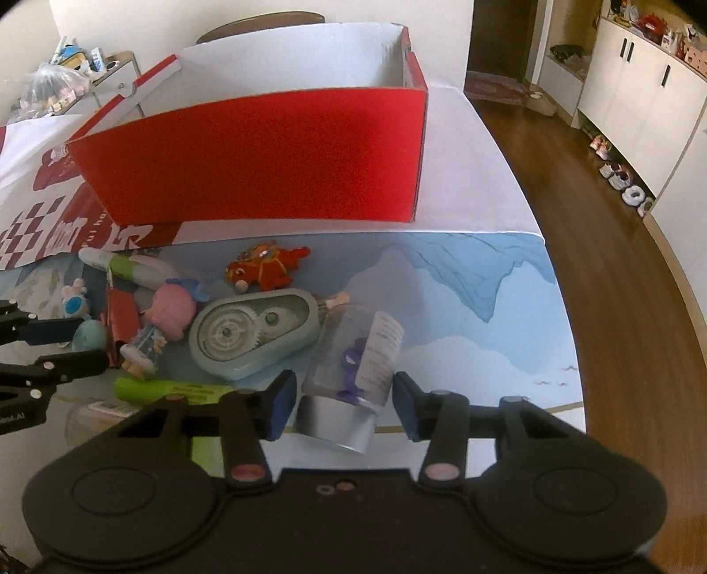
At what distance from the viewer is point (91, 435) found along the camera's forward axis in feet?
0.393

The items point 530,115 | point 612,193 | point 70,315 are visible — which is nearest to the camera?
point 70,315

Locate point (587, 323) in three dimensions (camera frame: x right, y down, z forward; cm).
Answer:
(90.3, 8.3, 99.6)

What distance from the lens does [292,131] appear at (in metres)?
0.172

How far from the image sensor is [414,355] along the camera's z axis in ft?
0.604

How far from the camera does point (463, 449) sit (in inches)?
2.57

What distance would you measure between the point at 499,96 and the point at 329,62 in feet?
7.766

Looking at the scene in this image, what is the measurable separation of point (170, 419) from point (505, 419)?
0.090 metres

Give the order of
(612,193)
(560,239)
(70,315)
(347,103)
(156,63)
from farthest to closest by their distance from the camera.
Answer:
(612,193)
(560,239)
(156,63)
(70,315)
(347,103)

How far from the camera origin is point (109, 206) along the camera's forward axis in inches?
9.26

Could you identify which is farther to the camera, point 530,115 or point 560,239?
point 530,115

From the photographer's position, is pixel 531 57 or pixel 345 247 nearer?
pixel 345 247

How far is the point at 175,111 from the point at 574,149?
92.82 inches

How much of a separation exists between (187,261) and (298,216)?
0.301 ft

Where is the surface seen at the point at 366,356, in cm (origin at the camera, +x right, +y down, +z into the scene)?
(0.8, 2.2, 13.0)

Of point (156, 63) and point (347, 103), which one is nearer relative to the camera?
point (347, 103)

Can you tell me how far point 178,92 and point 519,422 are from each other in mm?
446

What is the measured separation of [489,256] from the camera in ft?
0.716

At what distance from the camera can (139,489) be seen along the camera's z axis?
0.145 ft

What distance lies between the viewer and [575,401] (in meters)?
0.159

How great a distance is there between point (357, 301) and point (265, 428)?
0.405 feet

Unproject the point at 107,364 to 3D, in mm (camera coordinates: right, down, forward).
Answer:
(-153, 40, 166)

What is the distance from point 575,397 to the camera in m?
0.160
